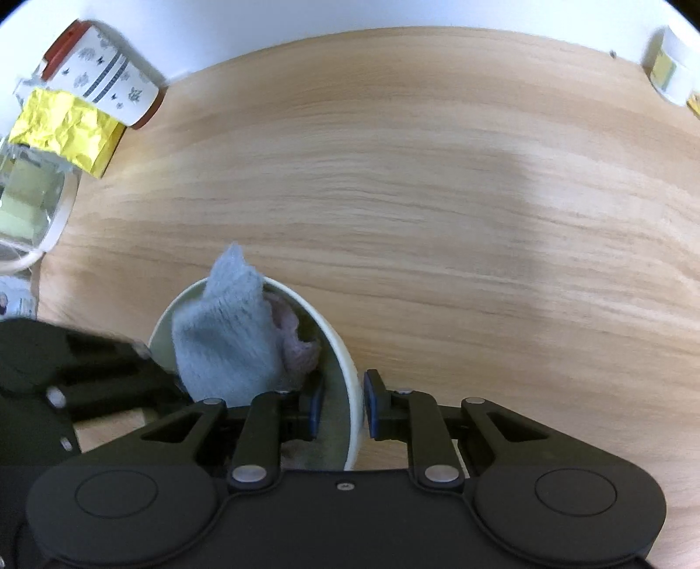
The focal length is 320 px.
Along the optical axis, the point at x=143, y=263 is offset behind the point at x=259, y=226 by 43 mm.
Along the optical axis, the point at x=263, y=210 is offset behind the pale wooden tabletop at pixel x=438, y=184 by 40 mm.
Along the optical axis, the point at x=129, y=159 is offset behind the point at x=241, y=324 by 205 mm.
